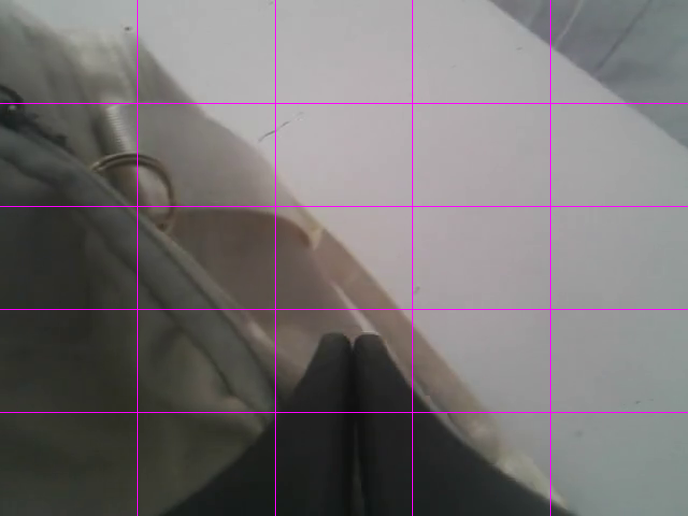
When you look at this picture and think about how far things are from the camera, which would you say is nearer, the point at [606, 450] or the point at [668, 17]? point at [606, 450]
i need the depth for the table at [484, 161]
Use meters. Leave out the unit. 0.388
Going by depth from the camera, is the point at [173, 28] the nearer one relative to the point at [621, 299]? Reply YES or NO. NO
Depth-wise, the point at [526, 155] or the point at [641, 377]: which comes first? point at [641, 377]
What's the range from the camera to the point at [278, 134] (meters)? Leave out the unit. 0.370
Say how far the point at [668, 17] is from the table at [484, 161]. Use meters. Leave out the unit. 0.220
